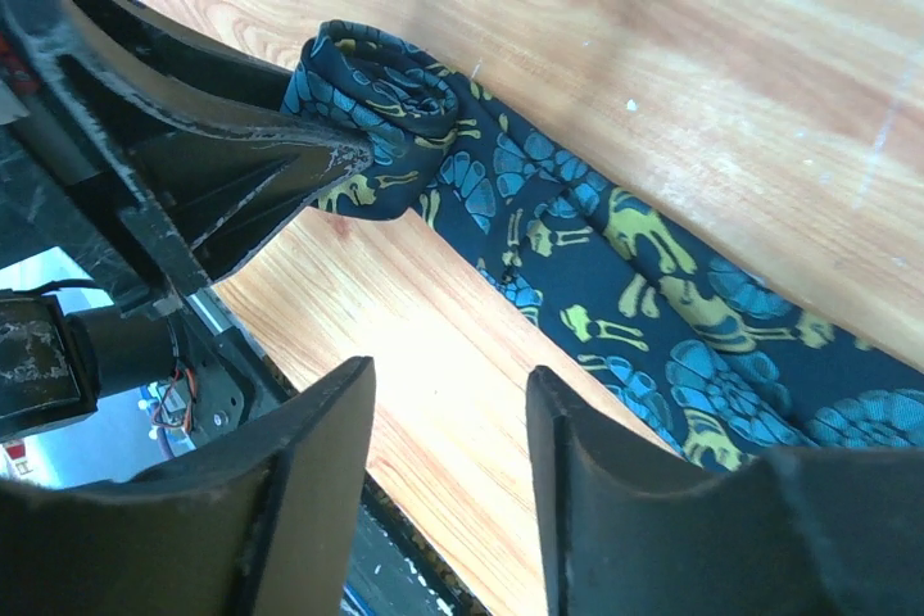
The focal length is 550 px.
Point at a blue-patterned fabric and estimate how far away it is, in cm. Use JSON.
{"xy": [741, 375], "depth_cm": 17.6}
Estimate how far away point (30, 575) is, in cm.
3.9
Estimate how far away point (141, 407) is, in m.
0.48
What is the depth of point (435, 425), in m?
0.28
